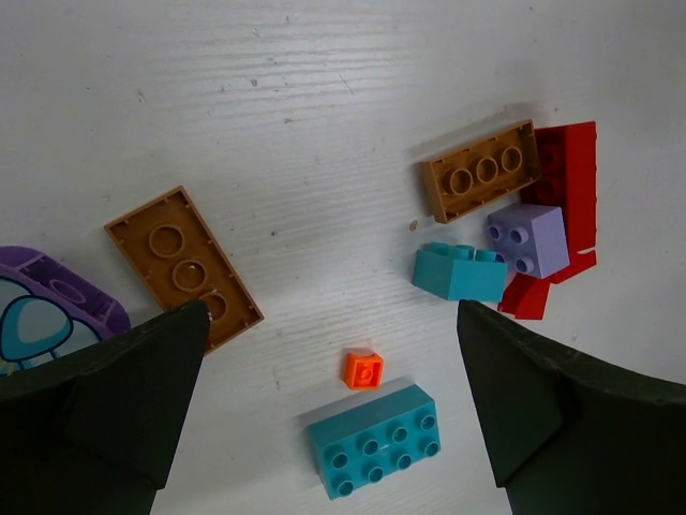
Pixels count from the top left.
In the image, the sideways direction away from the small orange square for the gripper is left.
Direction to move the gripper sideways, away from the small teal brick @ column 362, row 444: left.
